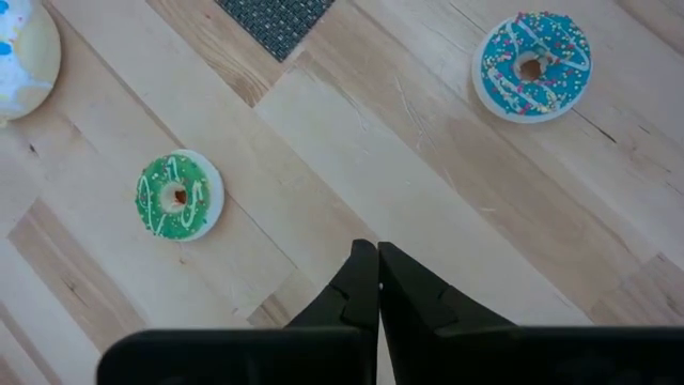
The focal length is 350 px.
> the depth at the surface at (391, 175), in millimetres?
Depth: 178 millimetres.
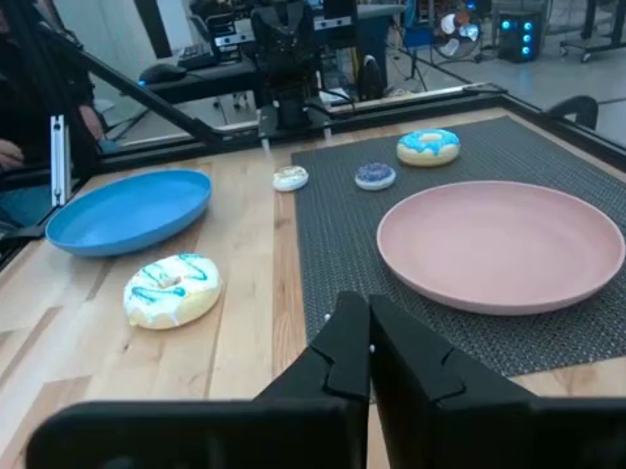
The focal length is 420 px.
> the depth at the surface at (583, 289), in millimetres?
Depth: 283 millimetres.
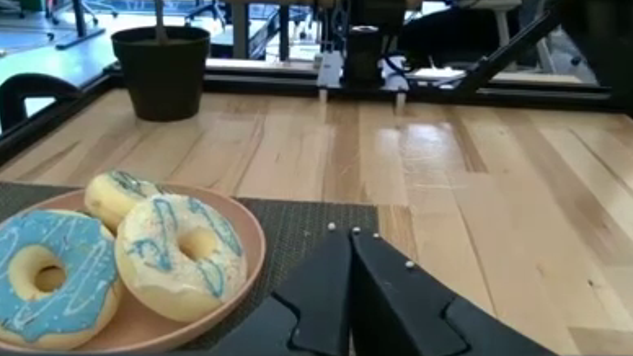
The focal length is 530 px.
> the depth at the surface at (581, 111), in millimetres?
Depth: 715 millimetres.
